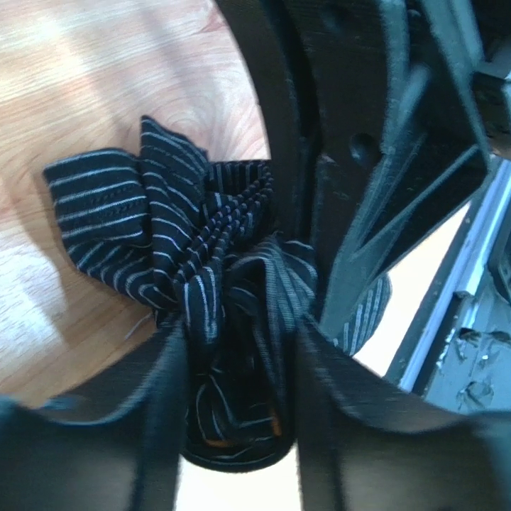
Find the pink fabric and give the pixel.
pink fabric not found
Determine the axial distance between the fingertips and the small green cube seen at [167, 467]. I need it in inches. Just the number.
not in view
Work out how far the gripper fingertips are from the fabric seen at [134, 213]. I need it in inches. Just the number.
1.9
